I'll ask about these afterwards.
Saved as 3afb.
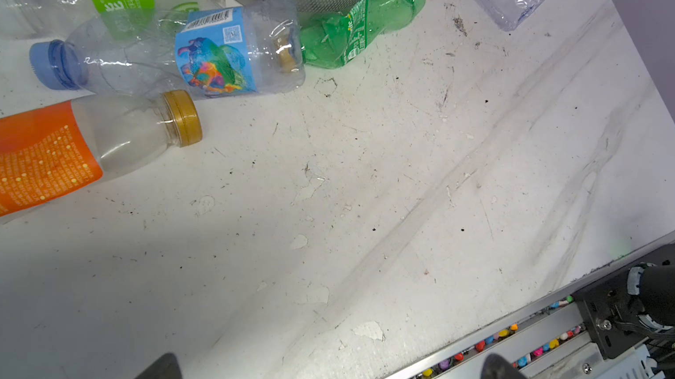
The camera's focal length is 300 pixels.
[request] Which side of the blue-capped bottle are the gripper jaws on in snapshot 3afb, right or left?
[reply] Right
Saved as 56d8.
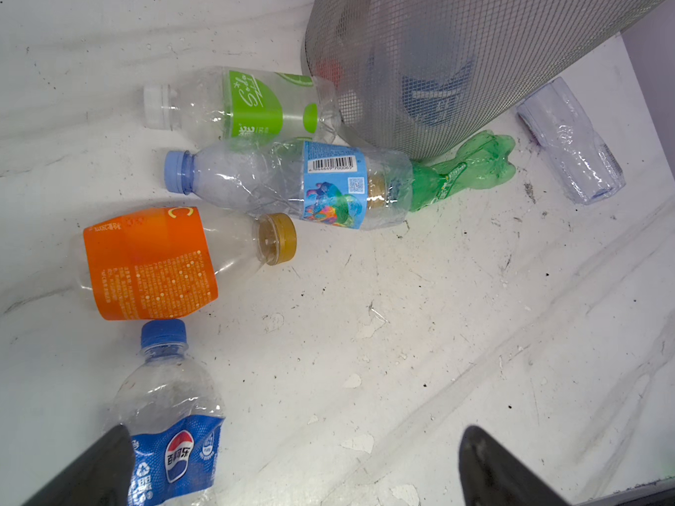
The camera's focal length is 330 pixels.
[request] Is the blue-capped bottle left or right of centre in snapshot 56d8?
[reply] Left
